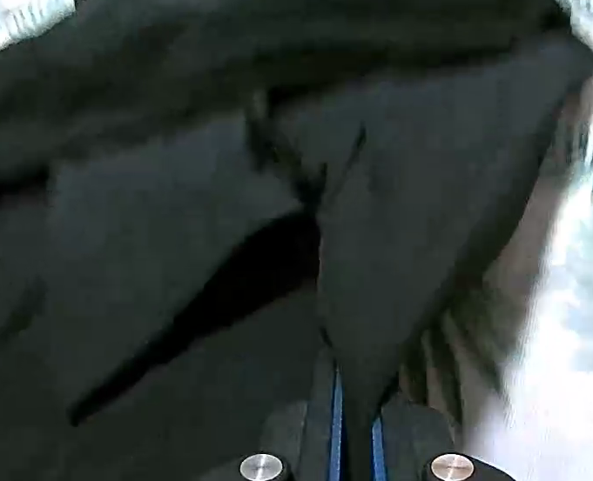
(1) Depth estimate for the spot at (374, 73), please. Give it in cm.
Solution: I'd estimate 24.6 cm.
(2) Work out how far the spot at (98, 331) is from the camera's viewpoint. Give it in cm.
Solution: It's 18.2 cm away.
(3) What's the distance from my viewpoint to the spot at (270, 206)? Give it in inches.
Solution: The camera is 7.4 in from the spot at (270, 206).
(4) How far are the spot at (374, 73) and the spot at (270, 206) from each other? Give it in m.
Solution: About 0.097 m, straight-line.
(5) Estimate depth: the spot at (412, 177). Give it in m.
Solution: The spot at (412, 177) sits about 0.177 m away.
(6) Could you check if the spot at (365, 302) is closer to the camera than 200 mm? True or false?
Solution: true
